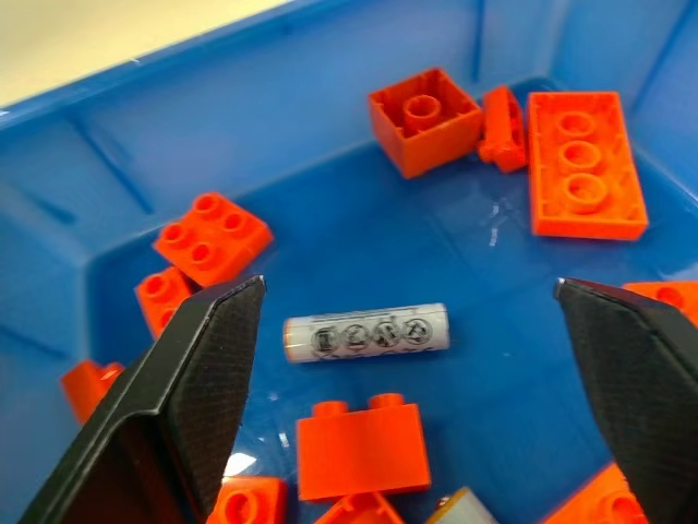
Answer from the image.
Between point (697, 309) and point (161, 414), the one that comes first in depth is point (161, 414).
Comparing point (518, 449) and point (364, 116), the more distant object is point (364, 116).
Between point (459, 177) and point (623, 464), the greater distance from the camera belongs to point (459, 177).
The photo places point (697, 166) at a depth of 14 cm.
